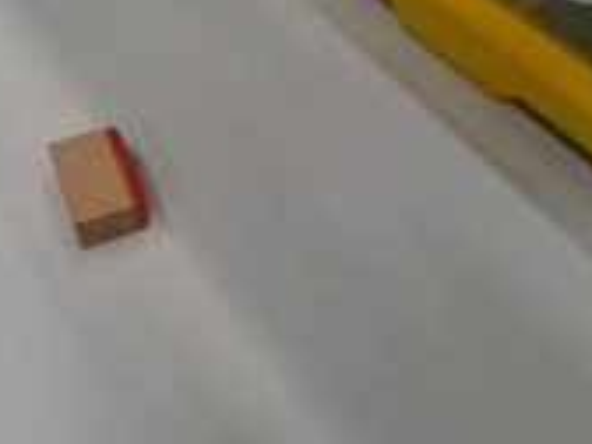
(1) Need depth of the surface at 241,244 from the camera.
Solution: Depth: 0.25 metres.
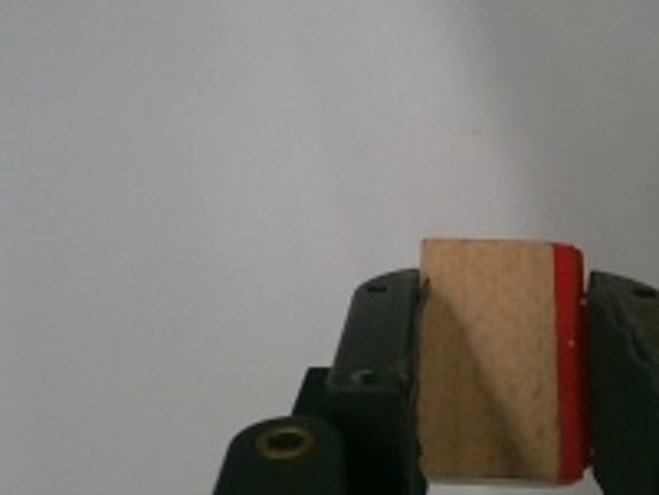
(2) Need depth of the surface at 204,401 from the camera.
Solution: Depth: 0.18 metres.
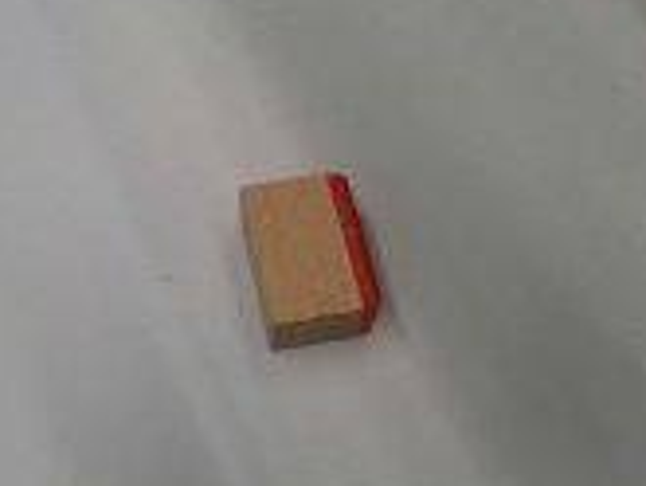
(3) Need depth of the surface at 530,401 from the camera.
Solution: Depth: 0.19 metres.
